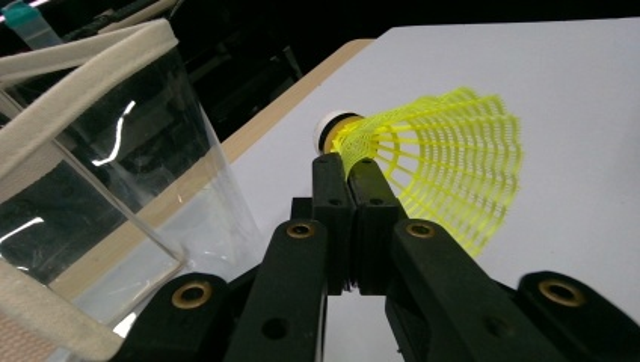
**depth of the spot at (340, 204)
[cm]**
The spot at (340, 204) is at a depth of 8.6 centimeters.

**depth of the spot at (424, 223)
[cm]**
The spot at (424, 223) sits 7.8 centimeters from the camera.

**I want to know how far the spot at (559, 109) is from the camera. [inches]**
The camera is separated from the spot at (559, 109) by 12.0 inches.

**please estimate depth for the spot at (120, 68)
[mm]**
From where the picture was taken, the spot at (120, 68) is about 113 millimeters away.

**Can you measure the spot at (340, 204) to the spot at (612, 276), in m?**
The estimated distance from the spot at (612, 276) to the spot at (340, 204) is 0.206 meters.

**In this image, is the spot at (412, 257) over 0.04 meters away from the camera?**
Yes.

